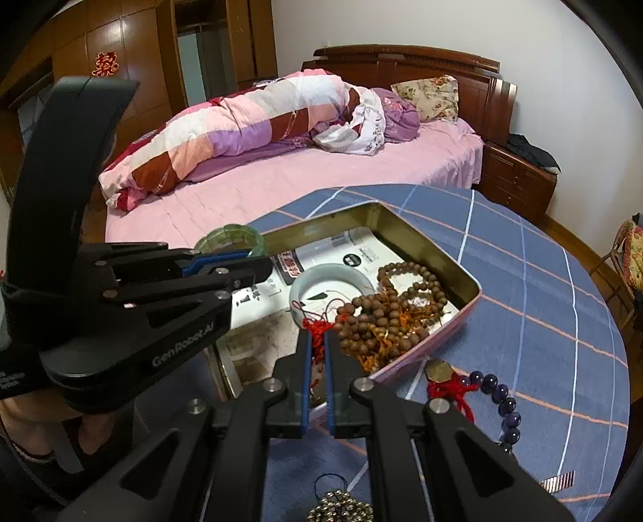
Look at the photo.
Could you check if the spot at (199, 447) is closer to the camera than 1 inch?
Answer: no
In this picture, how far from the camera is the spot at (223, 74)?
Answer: 79 inches
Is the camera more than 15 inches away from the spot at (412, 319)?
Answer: no
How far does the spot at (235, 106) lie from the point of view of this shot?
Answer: 28 inches
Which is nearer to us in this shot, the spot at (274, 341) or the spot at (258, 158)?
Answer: the spot at (274, 341)
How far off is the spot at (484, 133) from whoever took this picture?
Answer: 43 inches
